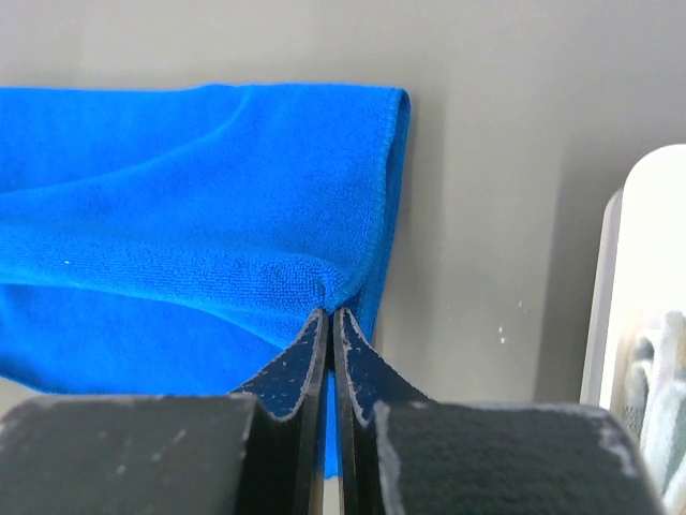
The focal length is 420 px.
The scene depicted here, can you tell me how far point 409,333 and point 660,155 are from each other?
12.4 centimetres

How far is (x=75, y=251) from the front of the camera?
19.7cm

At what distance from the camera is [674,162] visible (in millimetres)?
139

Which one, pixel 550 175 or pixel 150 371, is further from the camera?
pixel 150 371

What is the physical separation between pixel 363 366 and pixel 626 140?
17.2 cm

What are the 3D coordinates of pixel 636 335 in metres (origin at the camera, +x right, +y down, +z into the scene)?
(0.100, 0.025, 0.142)

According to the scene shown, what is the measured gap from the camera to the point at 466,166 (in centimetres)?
20.6

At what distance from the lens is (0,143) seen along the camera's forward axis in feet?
0.914

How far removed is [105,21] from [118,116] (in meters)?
0.078

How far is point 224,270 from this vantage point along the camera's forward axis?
0.552ft

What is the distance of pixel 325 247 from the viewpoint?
0.185 m

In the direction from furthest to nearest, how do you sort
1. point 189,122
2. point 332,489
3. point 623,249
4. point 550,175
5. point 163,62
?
point 163,62
point 189,122
point 550,175
point 623,249
point 332,489

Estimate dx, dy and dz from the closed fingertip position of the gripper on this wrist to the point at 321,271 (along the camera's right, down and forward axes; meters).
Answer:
(-0.004, -0.016, 0.007)

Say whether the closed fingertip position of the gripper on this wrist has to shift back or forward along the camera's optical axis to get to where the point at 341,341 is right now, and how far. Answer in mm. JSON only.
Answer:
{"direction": "back", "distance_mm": 38}

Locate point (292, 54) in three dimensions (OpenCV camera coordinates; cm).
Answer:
(-2.9, -11.7, 23.7)

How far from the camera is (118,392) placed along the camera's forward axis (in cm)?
25.1

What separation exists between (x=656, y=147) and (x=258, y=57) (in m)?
0.208

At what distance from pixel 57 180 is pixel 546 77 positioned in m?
0.288

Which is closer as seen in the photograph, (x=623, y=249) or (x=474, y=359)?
(x=623, y=249)

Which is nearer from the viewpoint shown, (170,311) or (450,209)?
(450,209)

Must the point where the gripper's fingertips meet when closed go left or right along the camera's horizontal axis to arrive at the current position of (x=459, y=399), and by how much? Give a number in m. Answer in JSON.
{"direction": "right", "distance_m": 0.060}

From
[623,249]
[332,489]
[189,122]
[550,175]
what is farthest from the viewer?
[189,122]

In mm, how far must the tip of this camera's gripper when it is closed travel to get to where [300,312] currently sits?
15

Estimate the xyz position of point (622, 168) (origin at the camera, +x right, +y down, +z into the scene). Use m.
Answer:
(0.125, -0.041, 0.186)

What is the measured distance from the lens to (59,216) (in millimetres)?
226

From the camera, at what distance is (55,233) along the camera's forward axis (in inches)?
8.13

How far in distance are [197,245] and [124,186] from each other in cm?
7.6
